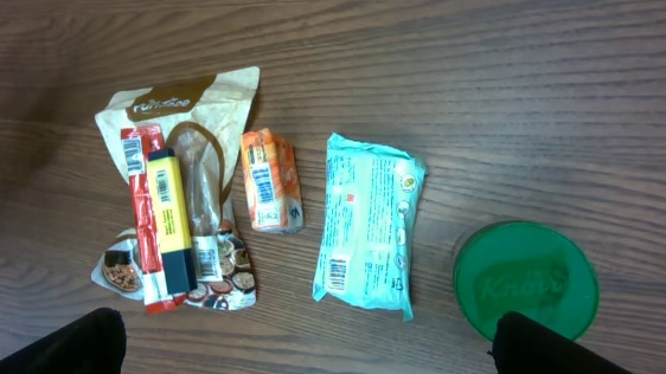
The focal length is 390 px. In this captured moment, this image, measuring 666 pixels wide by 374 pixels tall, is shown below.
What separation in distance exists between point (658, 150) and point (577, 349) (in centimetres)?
25.1

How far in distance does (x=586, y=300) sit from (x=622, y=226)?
4.03 inches

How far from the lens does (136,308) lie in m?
0.366

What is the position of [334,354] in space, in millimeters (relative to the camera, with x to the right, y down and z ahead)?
(1, 134, 307)

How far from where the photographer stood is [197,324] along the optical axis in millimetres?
345

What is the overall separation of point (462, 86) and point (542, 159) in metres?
0.076

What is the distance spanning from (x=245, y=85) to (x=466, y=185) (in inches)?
8.00

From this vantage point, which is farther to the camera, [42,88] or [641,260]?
[42,88]

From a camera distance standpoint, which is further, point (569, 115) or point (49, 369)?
point (569, 115)

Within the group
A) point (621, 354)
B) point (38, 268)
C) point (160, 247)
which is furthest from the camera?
point (38, 268)

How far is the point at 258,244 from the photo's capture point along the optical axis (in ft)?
1.092

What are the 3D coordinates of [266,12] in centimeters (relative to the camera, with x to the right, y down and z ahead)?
(-6.2, -16.0, 34.8)

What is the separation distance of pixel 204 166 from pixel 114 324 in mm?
246

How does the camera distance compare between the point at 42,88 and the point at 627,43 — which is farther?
the point at 42,88

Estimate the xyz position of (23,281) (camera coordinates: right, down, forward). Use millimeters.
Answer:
(-354, 108, 415)

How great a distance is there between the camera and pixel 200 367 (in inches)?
13.42

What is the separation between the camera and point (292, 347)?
317mm

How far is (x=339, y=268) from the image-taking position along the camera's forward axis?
0.956 ft

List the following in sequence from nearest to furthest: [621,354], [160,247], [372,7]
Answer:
[621,354] → [160,247] → [372,7]

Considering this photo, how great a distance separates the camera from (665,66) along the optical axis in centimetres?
25.9

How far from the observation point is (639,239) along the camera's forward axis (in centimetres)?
25.6

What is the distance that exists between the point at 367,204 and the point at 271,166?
2.97 inches

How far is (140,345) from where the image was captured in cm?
36.2
